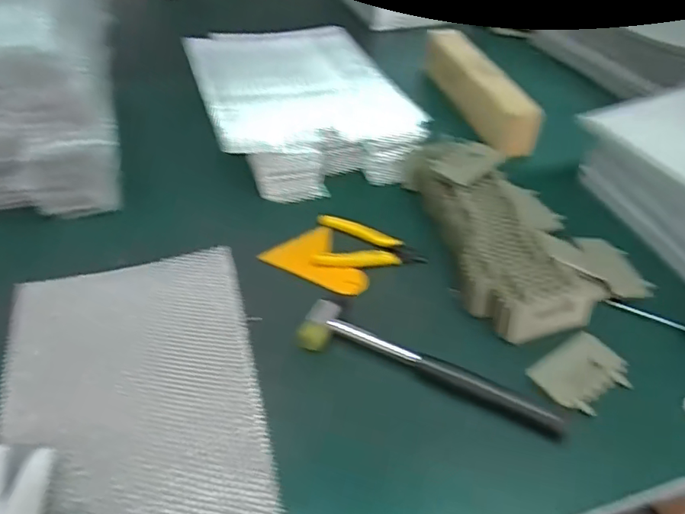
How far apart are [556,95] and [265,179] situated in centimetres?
59.9

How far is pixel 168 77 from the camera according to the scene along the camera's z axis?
41.43 inches

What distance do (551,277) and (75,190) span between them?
509mm

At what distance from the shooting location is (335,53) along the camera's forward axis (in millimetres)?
829

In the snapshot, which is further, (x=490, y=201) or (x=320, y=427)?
(x=490, y=201)

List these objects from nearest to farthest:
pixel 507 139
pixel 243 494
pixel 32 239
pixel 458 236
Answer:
1. pixel 243 494
2. pixel 458 236
3. pixel 32 239
4. pixel 507 139

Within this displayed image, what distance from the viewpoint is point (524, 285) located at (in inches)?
19.92

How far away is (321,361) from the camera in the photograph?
52.6cm

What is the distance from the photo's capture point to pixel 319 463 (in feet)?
1.719

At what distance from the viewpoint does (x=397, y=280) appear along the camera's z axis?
22.37 inches

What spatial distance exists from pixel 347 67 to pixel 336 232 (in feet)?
1.024

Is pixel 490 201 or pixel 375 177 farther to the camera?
pixel 375 177

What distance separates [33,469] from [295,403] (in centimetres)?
21.9

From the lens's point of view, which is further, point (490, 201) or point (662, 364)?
point (490, 201)

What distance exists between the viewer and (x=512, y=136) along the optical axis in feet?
2.414

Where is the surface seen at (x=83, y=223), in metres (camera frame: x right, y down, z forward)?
(-0.341, -0.045, 0.724)

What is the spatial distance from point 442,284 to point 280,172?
237mm

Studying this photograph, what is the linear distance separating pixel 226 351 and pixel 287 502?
155 millimetres

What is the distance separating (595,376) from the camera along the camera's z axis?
48.1 centimetres

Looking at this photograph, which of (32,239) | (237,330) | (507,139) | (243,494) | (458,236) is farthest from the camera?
(507,139)

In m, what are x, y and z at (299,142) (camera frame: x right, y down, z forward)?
(-0.052, -0.139, 0.664)

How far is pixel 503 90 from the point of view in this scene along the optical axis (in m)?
0.742

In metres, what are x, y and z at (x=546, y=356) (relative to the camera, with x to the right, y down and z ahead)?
(0.184, 0.090, 0.497)
